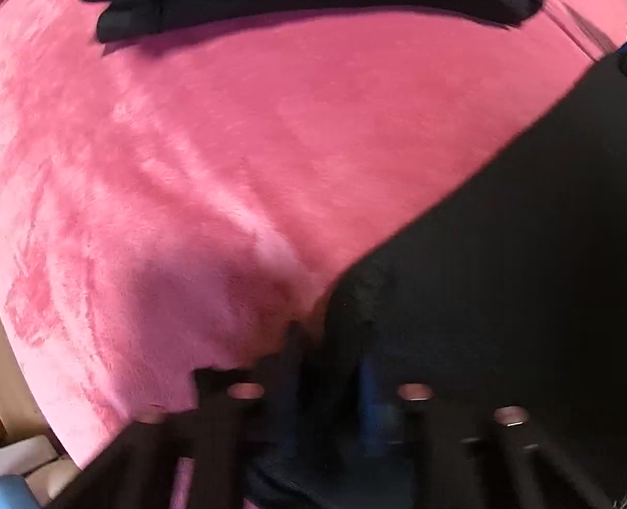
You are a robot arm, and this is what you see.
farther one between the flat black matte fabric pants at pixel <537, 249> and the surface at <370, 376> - The flat black matte fabric pants at pixel <537, 249>
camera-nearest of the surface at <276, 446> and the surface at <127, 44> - The surface at <276, 446>
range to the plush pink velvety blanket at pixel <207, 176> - 139 millimeters
